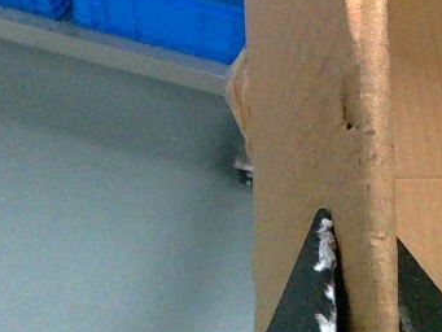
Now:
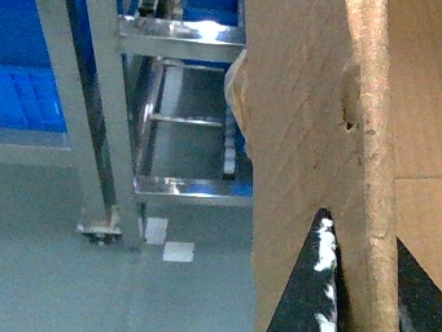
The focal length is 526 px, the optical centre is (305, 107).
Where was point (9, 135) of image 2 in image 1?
[213, 67]
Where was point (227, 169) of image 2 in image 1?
hidden
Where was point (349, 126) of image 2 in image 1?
moved
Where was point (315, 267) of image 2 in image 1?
on the gripper
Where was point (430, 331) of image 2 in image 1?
on the gripper
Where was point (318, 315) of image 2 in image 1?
on the gripper
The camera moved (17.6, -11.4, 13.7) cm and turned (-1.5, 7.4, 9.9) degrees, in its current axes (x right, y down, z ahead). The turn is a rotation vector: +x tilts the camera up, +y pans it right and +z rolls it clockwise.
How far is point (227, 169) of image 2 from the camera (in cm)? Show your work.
Same point in image 1: hidden, so can't triangulate
Estimated depth: about 110.3 cm
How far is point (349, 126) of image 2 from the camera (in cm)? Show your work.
Same point in image 1: it moved, so can't triangulate
Estimated depth: about 8.3 cm
